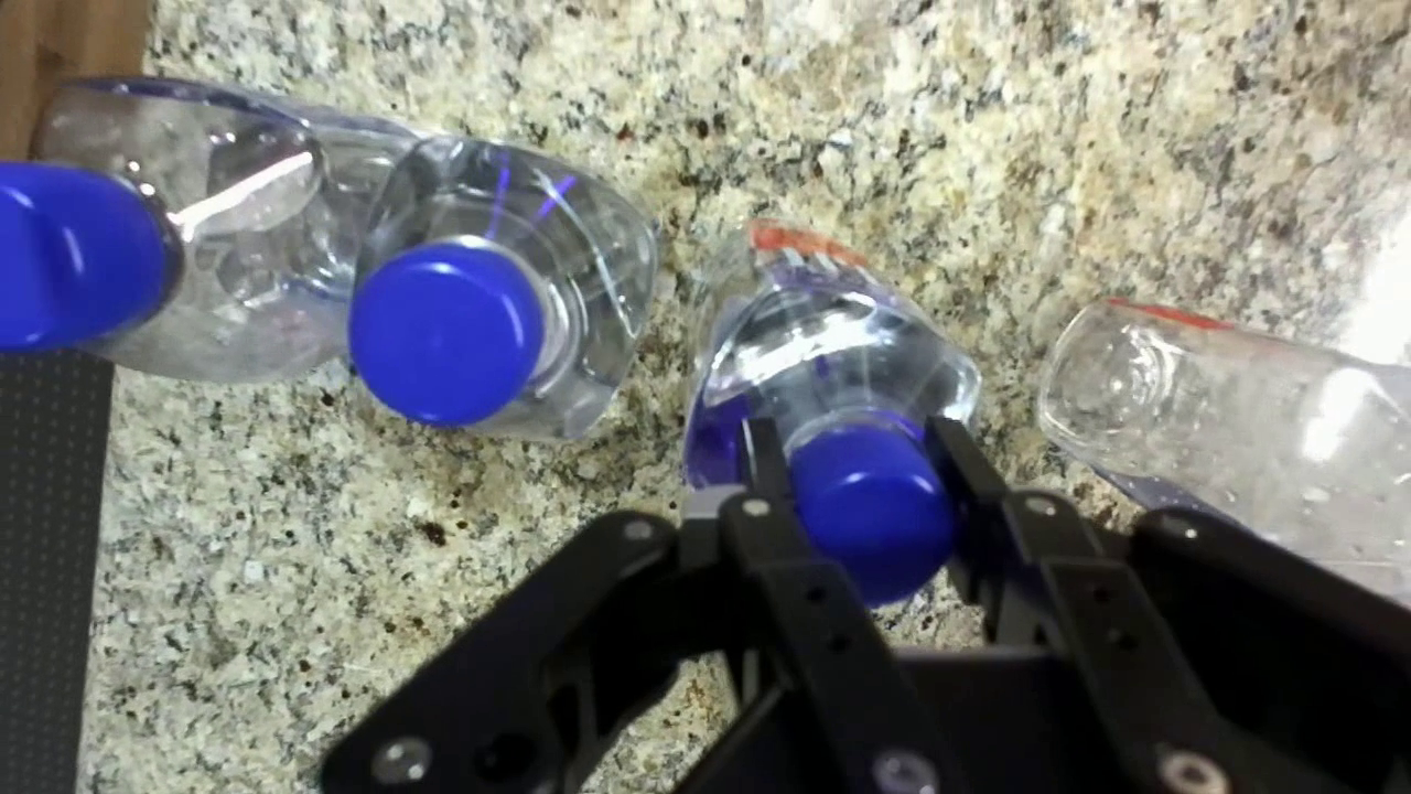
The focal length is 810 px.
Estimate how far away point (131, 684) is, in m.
0.34
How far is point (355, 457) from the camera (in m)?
0.32
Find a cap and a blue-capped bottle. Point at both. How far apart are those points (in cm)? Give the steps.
Cap: at (448, 312), depth ≈ 12.9 cm
Blue-capped bottle: at (189, 200), depth ≈ 15.5 cm
Gap in the image plane ≈ 6.3 cm
Depth gap = 15.5 − 12.9 = 2.6 cm
Distance = √(gap in the image plane² + depth gap²) = √(6.3² + 2.6²) = 6.8 cm
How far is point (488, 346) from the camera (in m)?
0.13
